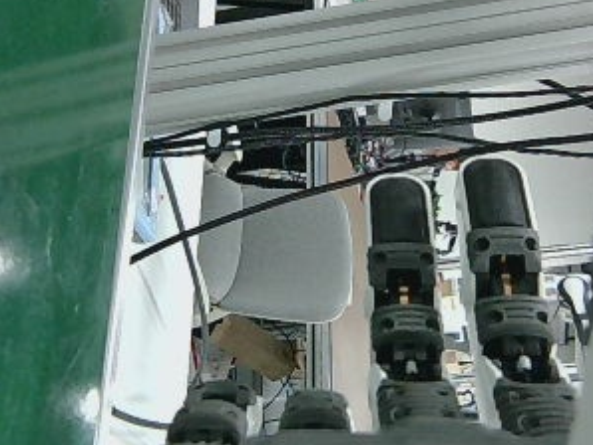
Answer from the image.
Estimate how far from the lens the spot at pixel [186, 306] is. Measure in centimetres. 130.0 centimetres
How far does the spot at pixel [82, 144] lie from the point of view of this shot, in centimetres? 31.5 centimetres
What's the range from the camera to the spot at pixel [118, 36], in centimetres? 36.5 centimetres
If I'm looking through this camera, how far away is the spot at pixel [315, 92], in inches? 21.1 inches
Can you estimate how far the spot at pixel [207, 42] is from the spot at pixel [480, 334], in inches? 15.1 inches
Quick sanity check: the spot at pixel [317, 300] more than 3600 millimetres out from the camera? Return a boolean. false
